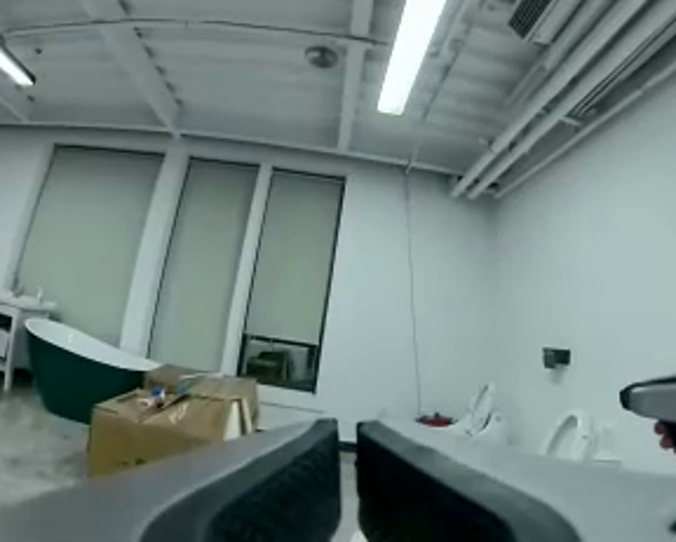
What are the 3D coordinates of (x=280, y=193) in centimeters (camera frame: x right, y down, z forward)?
(-60.0, -80.2, 360.7)

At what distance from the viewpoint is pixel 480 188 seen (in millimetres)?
3232

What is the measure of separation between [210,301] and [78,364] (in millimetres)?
1337

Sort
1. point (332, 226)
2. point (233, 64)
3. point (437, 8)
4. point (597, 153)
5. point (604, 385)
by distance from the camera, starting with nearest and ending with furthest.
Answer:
1. point (437, 8)
2. point (604, 385)
3. point (597, 153)
4. point (233, 64)
5. point (332, 226)

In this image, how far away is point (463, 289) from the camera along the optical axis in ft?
11.054

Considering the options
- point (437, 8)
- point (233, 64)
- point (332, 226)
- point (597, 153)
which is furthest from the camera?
point (332, 226)

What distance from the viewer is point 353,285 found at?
3332 mm

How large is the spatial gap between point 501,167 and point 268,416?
300.5 cm

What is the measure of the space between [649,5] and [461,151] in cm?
222.4

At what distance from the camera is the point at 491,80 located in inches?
89.10

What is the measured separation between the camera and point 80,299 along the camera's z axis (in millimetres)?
3258

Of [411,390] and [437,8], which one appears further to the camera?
[411,390]

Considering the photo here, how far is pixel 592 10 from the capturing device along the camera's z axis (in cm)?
128.6

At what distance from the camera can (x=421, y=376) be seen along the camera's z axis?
3202 mm

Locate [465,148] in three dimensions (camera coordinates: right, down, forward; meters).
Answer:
(1.265, -1.210, 3.271)

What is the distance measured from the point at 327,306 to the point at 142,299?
1783mm

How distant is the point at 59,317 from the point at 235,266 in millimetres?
1992

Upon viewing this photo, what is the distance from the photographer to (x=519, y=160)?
302.8cm

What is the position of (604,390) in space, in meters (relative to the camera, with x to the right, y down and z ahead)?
(1.523, 0.709, 1.699)

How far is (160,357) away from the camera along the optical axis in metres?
3.282

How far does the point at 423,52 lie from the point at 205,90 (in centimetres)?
205.7

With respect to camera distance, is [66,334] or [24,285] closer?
[66,334]

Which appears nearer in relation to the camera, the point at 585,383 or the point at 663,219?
the point at 663,219
